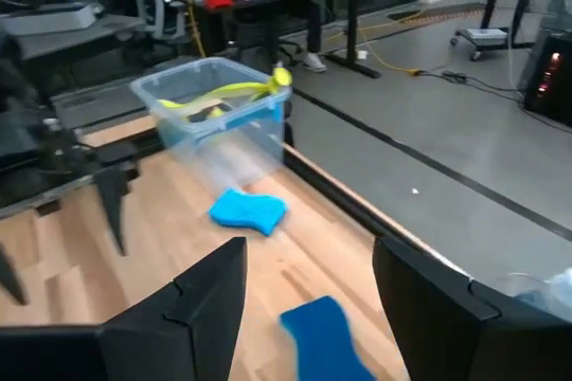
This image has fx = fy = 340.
To bring the jaws onto the blue sponge at (315, 322) vertically in the wrist view, the gripper should travel 21cm down.
The forward offset of the blue sponge at (315, 322) from the gripper's fingertips along the approach axis is 20cm.
